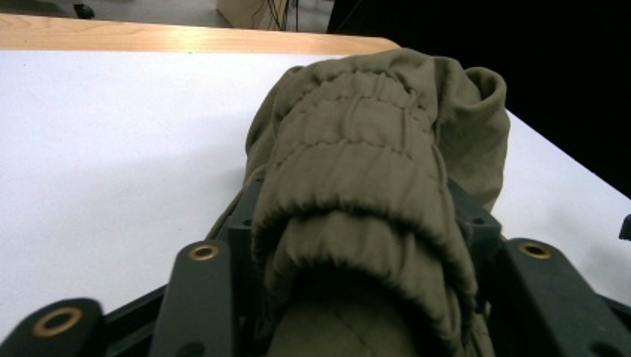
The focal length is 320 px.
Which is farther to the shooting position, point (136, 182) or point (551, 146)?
point (551, 146)

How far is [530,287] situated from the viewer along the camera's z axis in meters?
0.060

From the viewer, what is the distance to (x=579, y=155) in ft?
2.793

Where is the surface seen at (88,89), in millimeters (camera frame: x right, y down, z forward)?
(-153, -60, 216)

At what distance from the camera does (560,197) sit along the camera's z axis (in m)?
0.328

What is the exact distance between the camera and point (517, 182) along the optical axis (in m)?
0.320

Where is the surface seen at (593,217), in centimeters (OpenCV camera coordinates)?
(27.7, 3.9, 32.1)

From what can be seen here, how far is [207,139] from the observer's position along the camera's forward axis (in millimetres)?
221

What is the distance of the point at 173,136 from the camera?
211 millimetres

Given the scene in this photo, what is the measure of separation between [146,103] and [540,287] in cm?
24.1

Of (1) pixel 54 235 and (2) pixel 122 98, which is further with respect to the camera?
(2) pixel 122 98

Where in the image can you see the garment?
(372,112)

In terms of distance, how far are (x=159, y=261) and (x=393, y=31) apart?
1408 mm

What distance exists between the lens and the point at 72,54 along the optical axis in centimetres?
23.5

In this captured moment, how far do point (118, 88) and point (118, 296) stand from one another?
0.156 metres

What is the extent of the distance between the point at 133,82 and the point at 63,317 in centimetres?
22.2

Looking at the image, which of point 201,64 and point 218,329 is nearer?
point 218,329

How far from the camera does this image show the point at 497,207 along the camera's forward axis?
0.278 m
